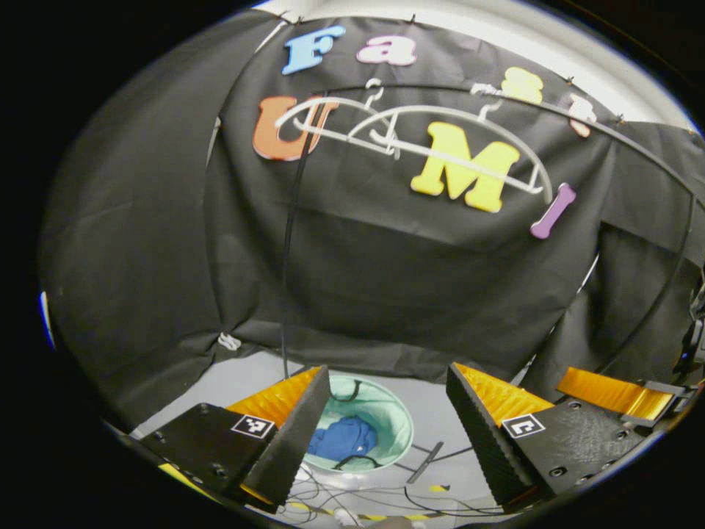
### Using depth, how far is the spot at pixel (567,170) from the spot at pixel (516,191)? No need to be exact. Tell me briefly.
Estimated: 25 cm.

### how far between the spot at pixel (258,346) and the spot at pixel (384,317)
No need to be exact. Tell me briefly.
approx 66 cm

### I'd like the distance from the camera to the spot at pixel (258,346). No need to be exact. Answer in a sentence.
I'd say 107 cm.

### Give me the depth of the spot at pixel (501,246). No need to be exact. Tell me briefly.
Somewhere near 71 cm.

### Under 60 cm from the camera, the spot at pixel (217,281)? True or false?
false

